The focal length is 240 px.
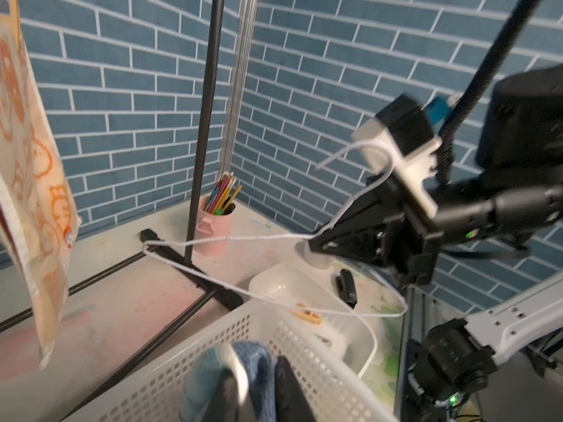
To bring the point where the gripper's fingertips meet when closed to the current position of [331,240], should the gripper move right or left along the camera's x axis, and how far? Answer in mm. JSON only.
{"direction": "right", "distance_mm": 61}

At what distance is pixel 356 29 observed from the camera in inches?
24.57

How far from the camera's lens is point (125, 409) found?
0.234 meters

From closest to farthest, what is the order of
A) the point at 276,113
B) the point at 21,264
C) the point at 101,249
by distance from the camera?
1. the point at 21,264
2. the point at 101,249
3. the point at 276,113

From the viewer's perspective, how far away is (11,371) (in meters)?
0.275

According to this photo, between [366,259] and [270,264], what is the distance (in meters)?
0.399

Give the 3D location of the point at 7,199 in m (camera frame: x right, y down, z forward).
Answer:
(-0.166, -0.007, 0.126)

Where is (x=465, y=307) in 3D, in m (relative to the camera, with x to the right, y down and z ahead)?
(0.501, 0.252, 0.697)

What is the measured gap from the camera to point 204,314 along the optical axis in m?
0.442

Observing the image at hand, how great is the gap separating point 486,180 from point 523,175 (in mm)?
22

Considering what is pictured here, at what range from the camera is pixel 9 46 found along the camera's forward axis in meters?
0.196

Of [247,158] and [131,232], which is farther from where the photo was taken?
[247,158]

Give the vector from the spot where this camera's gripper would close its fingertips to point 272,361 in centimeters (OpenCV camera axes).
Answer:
(0.6, 0.1, 0.1)

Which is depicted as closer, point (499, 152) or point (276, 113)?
point (499, 152)

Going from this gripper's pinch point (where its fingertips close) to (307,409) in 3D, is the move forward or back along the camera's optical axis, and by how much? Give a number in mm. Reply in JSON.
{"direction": "back", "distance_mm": 27}

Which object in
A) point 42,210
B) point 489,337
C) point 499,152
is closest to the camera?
point 499,152

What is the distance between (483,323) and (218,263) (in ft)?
1.675

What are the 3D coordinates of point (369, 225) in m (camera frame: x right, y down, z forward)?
(0.082, 0.014, 0.235)

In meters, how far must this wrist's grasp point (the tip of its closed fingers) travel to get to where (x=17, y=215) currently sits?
0.173

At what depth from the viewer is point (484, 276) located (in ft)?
2.154

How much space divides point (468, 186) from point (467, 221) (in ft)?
0.112

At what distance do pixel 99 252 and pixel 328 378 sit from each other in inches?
20.21

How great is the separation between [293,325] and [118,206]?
1.746 ft

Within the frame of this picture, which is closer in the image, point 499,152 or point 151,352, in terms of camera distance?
point 499,152

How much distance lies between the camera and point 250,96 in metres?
0.793

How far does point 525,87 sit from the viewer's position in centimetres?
19.9

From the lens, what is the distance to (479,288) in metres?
0.669
